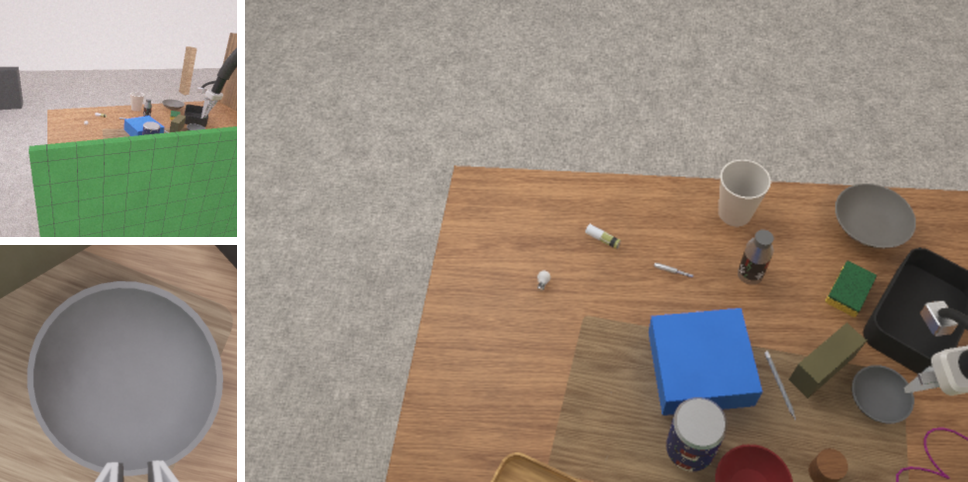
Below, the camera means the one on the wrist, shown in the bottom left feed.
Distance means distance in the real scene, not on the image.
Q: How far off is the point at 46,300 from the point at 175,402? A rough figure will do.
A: 3 in
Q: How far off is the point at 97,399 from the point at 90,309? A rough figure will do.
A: 2 in
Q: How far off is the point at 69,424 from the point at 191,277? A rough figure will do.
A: 4 in
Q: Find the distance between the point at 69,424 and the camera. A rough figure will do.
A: 8 in
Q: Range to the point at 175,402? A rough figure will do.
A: 8 in
